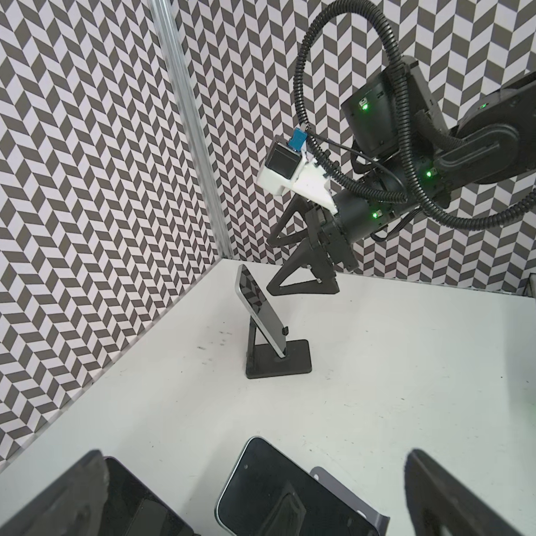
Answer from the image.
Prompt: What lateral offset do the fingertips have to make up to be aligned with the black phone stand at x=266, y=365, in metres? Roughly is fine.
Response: 0.04 metres to the right

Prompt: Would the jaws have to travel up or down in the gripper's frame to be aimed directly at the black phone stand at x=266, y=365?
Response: down

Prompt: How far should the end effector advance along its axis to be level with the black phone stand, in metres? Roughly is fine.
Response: approximately 0.36 metres

